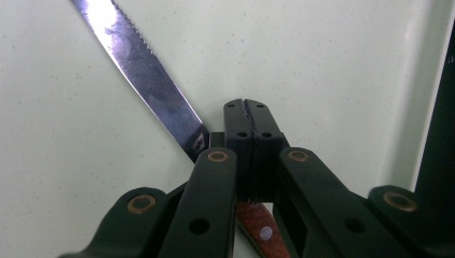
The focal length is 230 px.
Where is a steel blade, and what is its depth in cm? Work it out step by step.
Pixel: (136, 61)
Endpoints: (130, 82), (159, 62)
Apparent size = √((159 − 130)² + (82 − 62)²) = 35 px
Actual size ≈ 1.5 cm
Depth = focal length × actual size / apparent size = 230 × 1.5 / 35 = 9.9 cm
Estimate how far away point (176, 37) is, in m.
0.102
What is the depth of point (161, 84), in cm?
10.1
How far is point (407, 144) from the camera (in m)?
0.125
